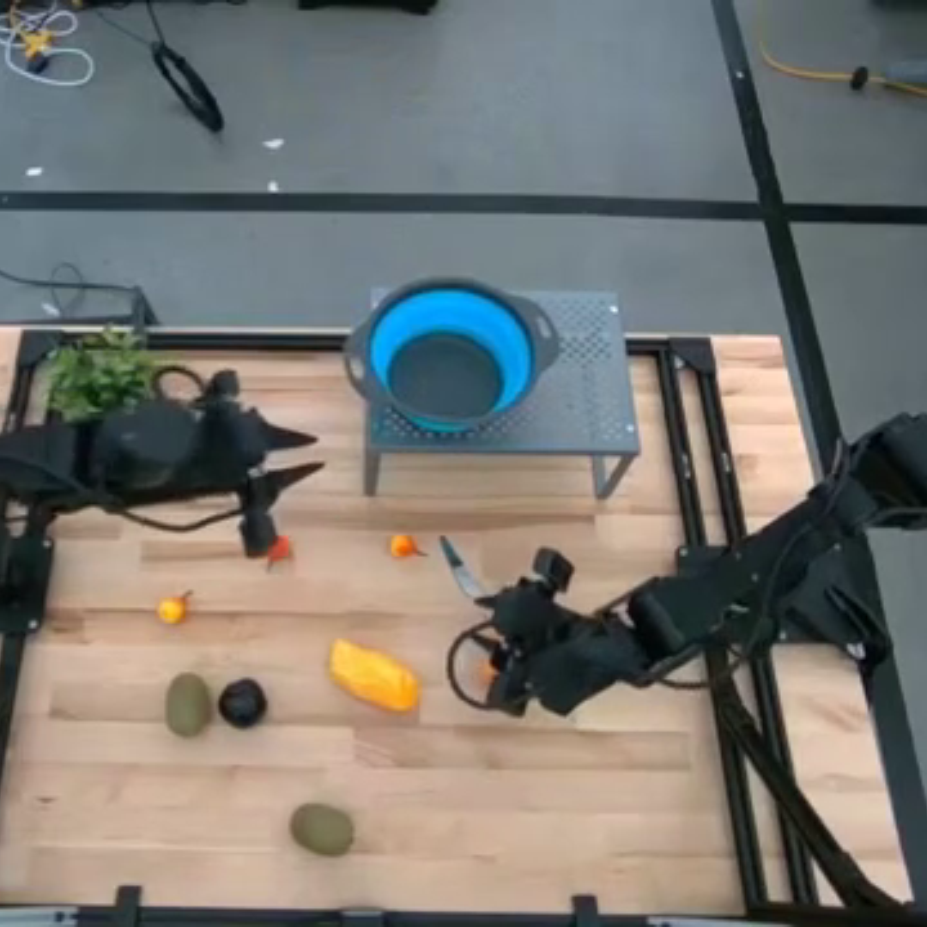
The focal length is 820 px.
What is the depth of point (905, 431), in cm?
68.0
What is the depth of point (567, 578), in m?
0.906
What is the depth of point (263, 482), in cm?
78.1
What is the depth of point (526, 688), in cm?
86.5
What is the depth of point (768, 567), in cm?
70.2
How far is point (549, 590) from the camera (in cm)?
89.6
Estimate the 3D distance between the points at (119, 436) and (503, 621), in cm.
41.6
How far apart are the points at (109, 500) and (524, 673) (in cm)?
46.2
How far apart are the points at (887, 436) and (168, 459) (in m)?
0.601
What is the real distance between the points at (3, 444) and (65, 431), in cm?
5.2
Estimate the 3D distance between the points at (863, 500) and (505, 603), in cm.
32.9
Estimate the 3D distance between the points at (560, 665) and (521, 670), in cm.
12.5
